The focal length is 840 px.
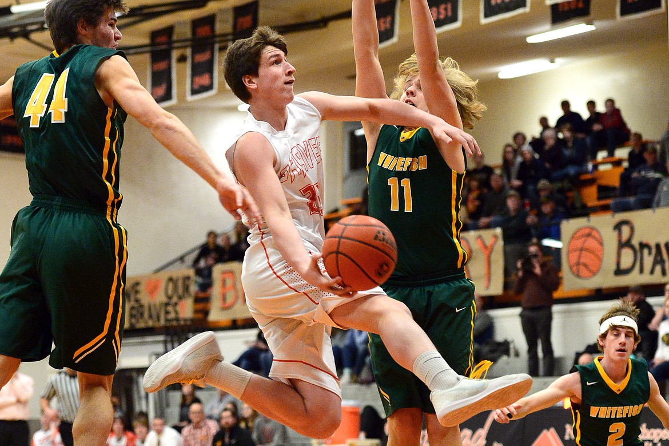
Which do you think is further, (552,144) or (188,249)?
(188,249)

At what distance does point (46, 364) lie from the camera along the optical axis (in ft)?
59.0

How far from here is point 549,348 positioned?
10797 millimetres

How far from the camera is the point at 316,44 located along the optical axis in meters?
15.9

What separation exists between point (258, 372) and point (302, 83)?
6582 millimetres

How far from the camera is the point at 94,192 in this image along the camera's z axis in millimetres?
3518

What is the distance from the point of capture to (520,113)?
1875 centimetres

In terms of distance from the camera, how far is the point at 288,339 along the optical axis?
4.01 metres

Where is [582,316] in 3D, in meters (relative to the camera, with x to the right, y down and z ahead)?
(3.32, 1.26, 11.33)

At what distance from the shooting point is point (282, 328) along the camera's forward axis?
13.1ft

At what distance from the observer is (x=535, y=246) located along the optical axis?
11336 millimetres

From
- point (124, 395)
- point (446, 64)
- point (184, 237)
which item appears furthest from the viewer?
point (184, 237)

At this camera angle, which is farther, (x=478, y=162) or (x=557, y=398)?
(x=478, y=162)

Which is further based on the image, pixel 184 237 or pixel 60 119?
pixel 184 237

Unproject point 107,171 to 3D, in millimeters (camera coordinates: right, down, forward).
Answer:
(-956, -216, 3553)

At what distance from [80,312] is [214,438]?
8569 millimetres

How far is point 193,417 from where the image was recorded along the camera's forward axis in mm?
12289

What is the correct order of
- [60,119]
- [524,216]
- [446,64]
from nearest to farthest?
1. [60,119]
2. [446,64]
3. [524,216]

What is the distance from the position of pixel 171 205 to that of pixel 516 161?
8.21 m

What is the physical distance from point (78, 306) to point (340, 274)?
3.56ft

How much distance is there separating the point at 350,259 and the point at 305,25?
12.9 metres

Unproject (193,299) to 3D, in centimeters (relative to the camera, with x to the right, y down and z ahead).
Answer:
(-277, 150, 1658)

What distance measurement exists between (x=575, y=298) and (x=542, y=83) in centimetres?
805
